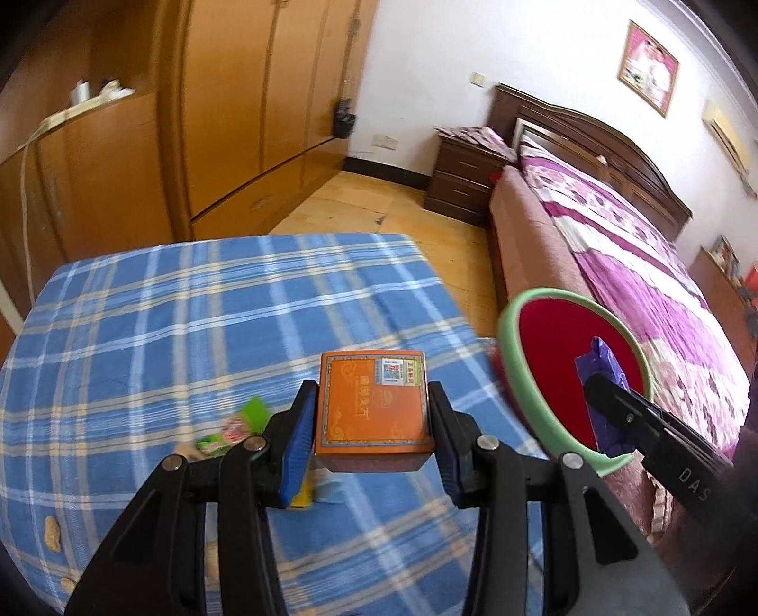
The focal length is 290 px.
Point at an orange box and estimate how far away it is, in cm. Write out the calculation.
Location: (374, 405)
Edges: (317, 411), (428, 411)
Apparent size = 428 - 317 = 111 px
Physical size ~ 4.1 cm
Distance = focal length * physical size / apparent size = 290 * 4.1 / 111 = 10.7 cm
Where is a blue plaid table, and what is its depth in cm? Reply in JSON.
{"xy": [190, 322], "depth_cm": 23.8}
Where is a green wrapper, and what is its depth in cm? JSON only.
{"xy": [235, 427], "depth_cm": 18.0}
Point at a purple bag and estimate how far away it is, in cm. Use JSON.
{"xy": [603, 361], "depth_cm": 13.0}
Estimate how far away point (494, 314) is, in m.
1.225
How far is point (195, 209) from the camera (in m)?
0.703
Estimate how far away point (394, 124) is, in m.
1.746
